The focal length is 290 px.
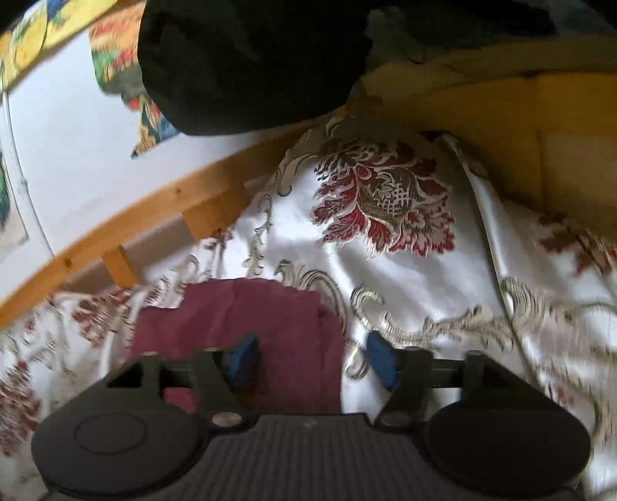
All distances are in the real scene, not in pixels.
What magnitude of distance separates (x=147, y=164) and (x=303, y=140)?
0.329 metres

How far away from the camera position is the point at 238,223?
0.405 metres

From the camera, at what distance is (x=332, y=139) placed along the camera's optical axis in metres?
0.331

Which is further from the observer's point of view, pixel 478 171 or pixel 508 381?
pixel 478 171

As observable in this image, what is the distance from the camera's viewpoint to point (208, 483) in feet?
0.124

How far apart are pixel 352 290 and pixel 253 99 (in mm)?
189

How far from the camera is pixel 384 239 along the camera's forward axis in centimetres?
24.4

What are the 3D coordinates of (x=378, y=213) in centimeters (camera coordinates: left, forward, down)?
(-6.3, 26.0, -5.1)

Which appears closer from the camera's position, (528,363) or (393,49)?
(528,363)

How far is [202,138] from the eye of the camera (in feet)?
1.577

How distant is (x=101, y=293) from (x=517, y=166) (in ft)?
2.351

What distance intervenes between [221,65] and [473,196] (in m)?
0.260

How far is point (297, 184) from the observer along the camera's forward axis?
0.341 m

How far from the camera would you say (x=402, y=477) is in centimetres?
4.0

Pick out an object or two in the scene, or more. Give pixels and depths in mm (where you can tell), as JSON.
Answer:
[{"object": "cloth", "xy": [251, 320]}, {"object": "wooden bed rail", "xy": [154, 215], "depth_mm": 442}]

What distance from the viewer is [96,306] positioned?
17.14 inches

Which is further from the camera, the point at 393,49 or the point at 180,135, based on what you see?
the point at 180,135

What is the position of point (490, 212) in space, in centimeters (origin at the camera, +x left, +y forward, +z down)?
(-14.8, 20.0, -4.6)
